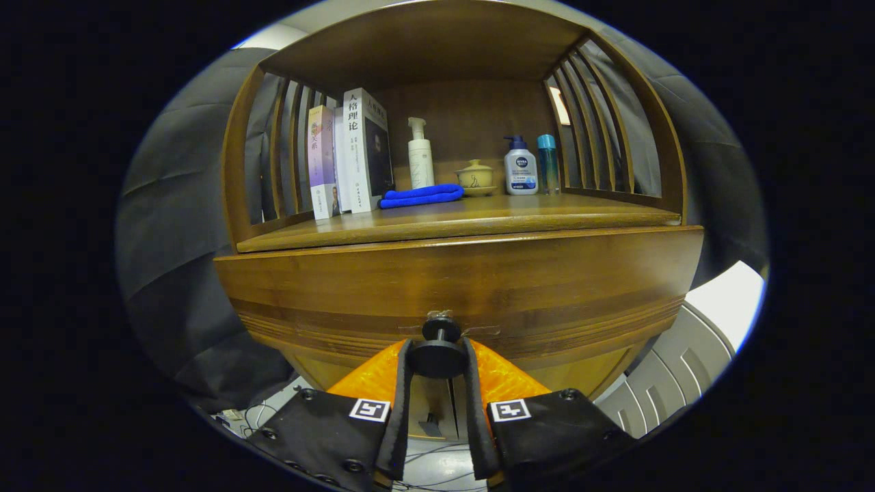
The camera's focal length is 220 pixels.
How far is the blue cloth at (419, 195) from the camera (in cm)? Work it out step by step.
Physical size ≈ 13.6 cm
Edges: (379, 201), (464, 190)
Apparent size = sqrt((464 - 379)^2 + (201 - 190)^2) = 86 px
Distance = focal length * physical size / apparent size = 220 * 13.6 / 86 = 34.8 cm
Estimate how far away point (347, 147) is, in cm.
30.1
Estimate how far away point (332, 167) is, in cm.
32.6
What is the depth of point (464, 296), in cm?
16.2
